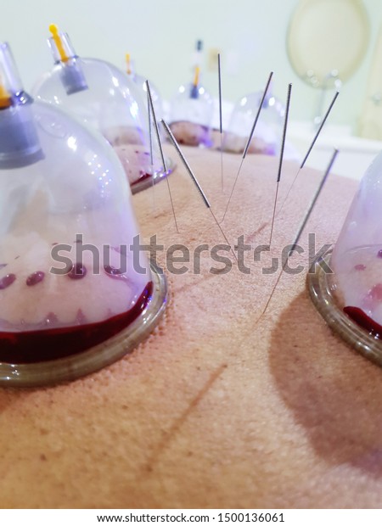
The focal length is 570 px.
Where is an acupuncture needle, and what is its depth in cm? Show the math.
Position in the image: (303, 225)
Endpoints: (259, 318), (337, 150)
Apparent size = sqrt((337 - 259)**2 + (318 - 150)**2) = 185 px
Actual size ~ 3.6 cm
Depth = focal length * actual size / apparent size = 570 * 3.6 / 185 = 11.1 cm
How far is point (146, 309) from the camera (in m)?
0.121
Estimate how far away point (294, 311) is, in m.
0.124
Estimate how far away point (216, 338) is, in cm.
11.8
